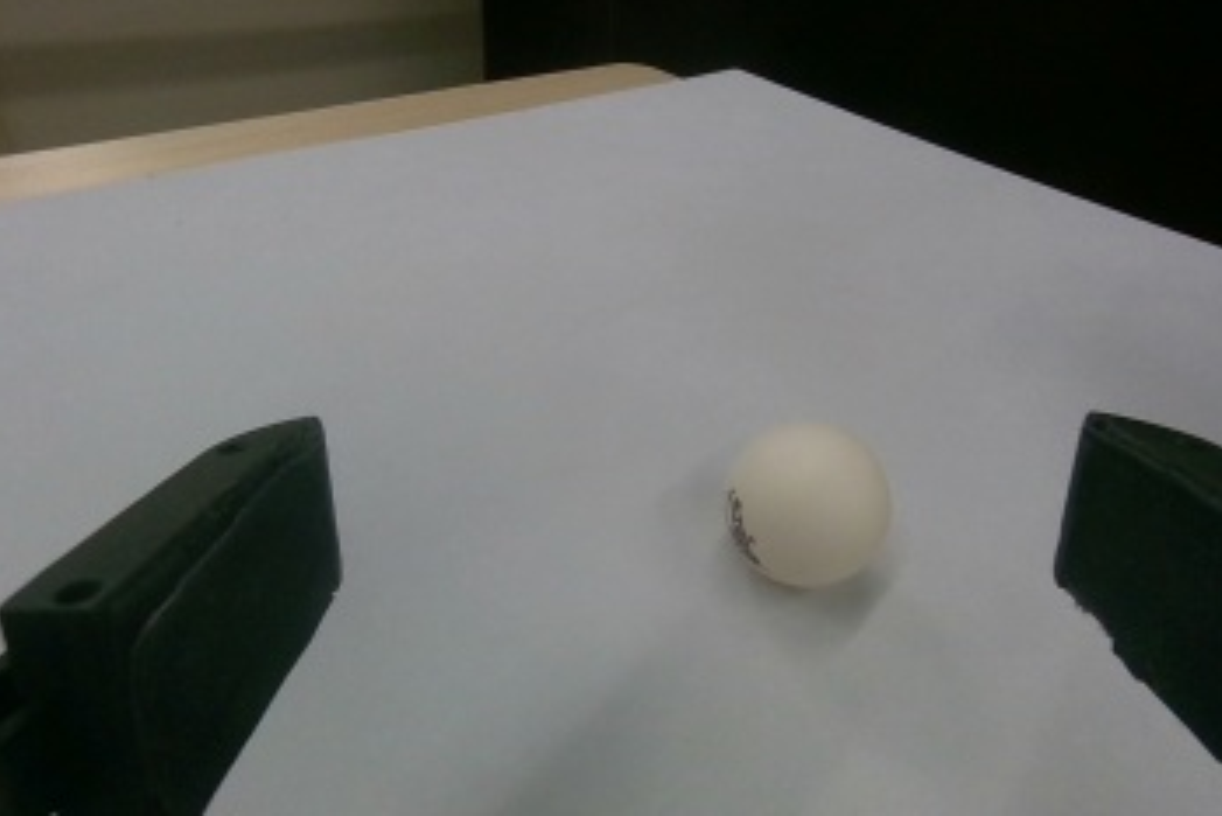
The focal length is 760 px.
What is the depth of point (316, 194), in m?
0.330
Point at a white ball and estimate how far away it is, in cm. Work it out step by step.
Pixel: (807, 485)
Edges: (808, 425), (808, 586)
Apparent span = 586 - 425 = 161 px
Real span ≈ 3.7 cm
Depth = focal length · real span / apparent span = 760 · 3.7 / 161 = 17.5 cm
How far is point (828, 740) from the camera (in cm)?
16.3
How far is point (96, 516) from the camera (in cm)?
18.5
